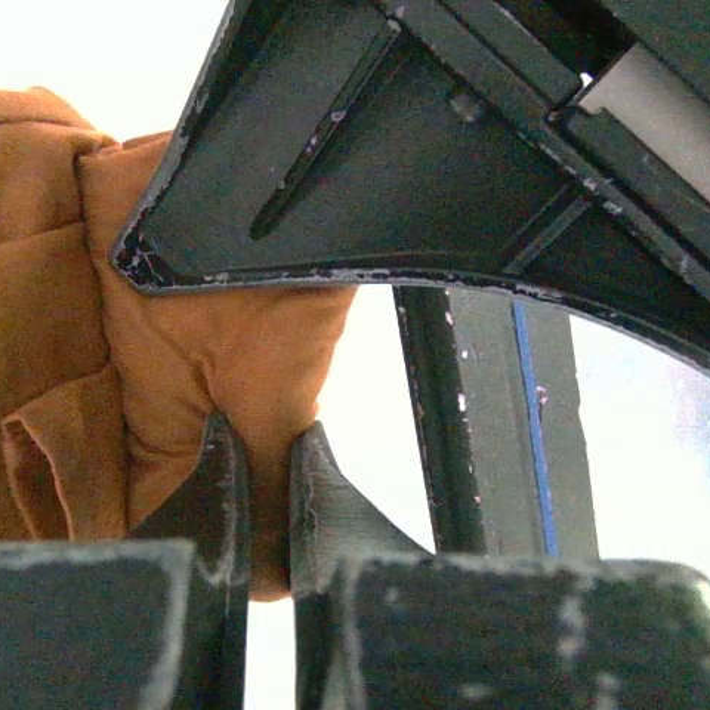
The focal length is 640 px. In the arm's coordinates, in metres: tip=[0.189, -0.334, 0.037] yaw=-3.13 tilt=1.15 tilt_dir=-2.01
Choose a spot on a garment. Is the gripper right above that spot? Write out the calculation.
Garment: at (55, 376)
Going straight down, the gripper lands at: (195, 434)
Error right in the image ≈ -0.049 m
Error up in the image ≈ 0.014 m
Image right, in the arm's axes = (cos(yaw), sin(yaw)) = (cos(-3.13), sin(-3.13)) = (-1.000, -0.012)
Image up, in the arm's axes = (-sin(yaw), cos(yaw)) = (0.012, -1.000)
Move = error right · image right + error up · image up = -0.049 · (-1.000, -0.012) + 0.014 · (0.012, -1.000) = (0.049, -0.013) m
Target = tip + move = (0.189, -0.334) + (0.049, -0.013) = (0.238, -0.347) m
Length of the move = √(0.049² + (-0.013)²) = 0.051 m
Lined up (within 0.02 m)? 0.051 ≥ 0.02, so no
